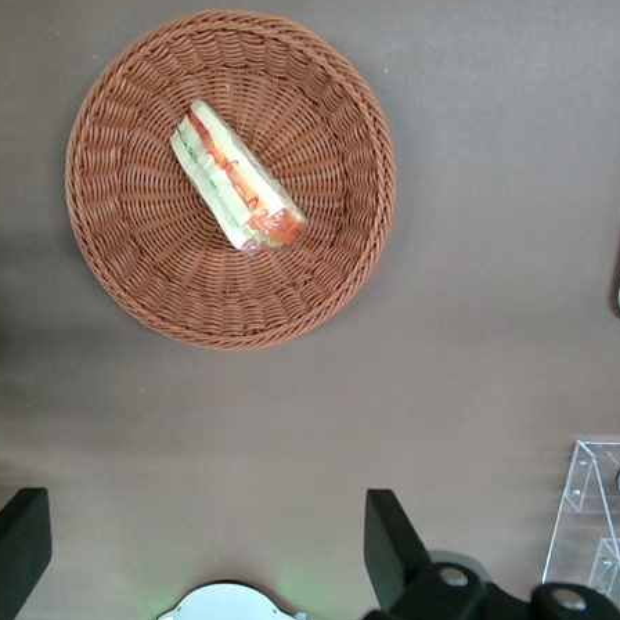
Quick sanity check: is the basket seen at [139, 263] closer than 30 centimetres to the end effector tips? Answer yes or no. no
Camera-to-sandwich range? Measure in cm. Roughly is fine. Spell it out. forty-three centimetres
